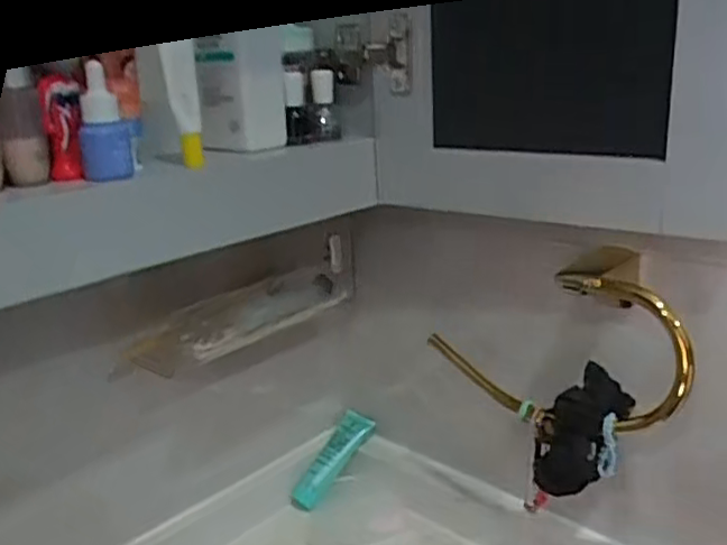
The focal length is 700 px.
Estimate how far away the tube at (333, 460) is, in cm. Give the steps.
Edge pixels: (363, 415), (300, 508)
Physical span ~ 12.8 cm
Span in the image = sqrt((363 - 300)**2 + (508 - 415)**2) = 112 px
Distance from the camera = focal length * physical span / span in the image = 700 * 12.8 / 112 = 80.0 cm
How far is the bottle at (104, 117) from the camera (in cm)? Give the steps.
Edge pixels: (97, 60), (106, 181)
Physical span ~ 8.4 cm
Span in the image = sqrt((106 - 97)**2 + (181 - 60)**2) = 121 px
Distance from the camera = focal length * physical span / span in the image = 700 * 8.4 / 121 = 48.6 cm
